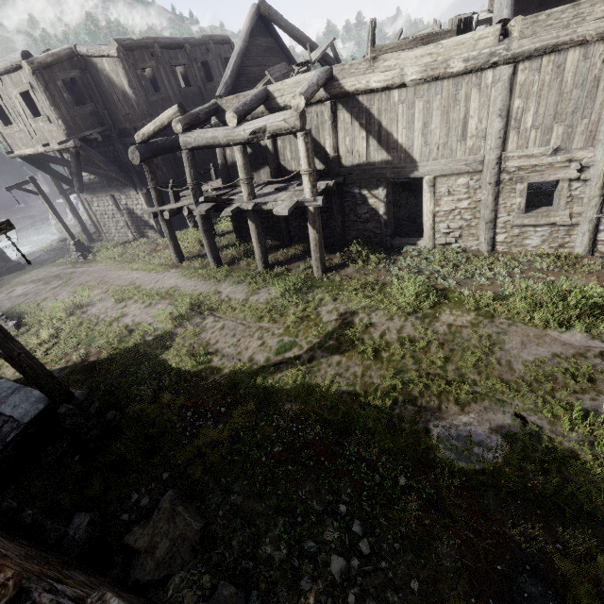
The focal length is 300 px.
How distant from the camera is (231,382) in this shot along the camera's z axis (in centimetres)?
740

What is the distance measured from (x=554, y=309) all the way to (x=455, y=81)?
648 cm

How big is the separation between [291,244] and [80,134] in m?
10.5

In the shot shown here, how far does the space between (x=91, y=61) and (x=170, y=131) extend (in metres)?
3.82

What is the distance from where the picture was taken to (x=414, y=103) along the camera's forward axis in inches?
347

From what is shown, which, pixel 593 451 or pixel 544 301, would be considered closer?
pixel 593 451

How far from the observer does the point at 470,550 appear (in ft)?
14.2

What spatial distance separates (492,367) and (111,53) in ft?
58.3

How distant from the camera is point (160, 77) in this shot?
14.4 meters

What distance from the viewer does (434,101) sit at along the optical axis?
8.60m

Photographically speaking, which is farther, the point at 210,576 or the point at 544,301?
the point at 544,301

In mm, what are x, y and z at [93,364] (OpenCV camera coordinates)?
(-6385, 1926, 9266)

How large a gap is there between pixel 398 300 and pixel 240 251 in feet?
25.6

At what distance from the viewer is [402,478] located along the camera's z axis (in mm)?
5172

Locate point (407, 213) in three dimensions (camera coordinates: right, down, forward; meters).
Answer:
(4.65, -3.90, 13.35)

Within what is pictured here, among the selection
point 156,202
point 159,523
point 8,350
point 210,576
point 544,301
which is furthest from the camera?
point 156,202

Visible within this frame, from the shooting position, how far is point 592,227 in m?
8.51

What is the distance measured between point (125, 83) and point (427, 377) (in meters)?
16.5

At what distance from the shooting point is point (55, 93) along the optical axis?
41.0 ft

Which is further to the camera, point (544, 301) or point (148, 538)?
point (544, 301)

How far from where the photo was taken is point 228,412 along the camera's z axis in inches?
271

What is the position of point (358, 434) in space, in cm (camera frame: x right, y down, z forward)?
(108, 256, 583)

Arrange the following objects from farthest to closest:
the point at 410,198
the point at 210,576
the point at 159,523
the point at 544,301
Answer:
the point at 410,198
the point at 544,301
the point at 159,523
the point at 210,576
